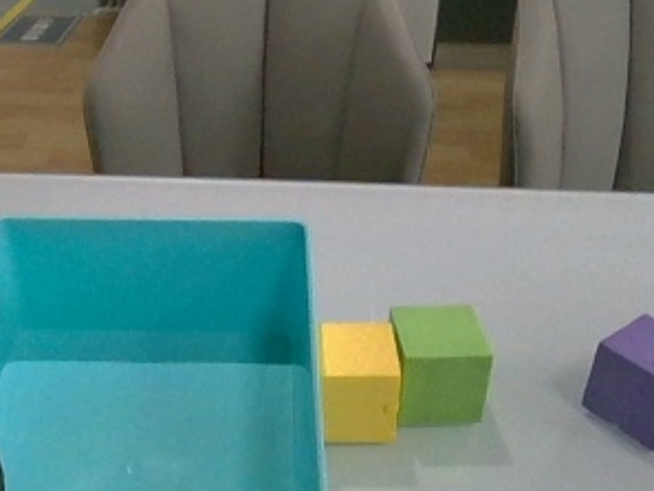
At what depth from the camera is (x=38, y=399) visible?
62.3 centimetres

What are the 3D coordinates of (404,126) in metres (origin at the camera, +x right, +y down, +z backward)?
(0.097, -0.151, -1.145)

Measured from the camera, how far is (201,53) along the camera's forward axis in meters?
1.191

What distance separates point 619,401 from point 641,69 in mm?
698

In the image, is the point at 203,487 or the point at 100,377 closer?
the point at 203,487

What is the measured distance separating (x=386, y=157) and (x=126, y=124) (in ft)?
1.140

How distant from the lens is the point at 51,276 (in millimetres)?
661

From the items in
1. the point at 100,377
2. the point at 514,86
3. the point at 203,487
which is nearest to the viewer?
the point at 203,487

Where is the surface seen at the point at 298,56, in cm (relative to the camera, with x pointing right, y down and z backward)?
(-4.0, -25.2, -118.8)

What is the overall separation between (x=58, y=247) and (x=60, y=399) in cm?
11.4

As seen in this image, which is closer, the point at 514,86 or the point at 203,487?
the point at 203,487

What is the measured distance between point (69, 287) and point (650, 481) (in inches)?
17.22

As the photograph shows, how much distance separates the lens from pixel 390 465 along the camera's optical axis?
589 mm

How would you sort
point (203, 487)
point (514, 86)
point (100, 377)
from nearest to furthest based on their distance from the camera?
point (203, 487), point (100, 377), point (514, 86)

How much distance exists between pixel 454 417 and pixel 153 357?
0.761 ft

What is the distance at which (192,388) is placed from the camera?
0.642 m

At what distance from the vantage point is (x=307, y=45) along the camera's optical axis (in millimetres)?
1179

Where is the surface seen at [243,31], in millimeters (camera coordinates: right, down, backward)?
(-113, -285, -1185)

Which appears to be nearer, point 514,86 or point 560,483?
point 560,483

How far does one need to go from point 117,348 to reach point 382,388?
22.4 cm

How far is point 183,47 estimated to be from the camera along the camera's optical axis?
1.189 m

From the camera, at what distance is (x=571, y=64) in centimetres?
115.7

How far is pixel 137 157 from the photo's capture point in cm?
118.9
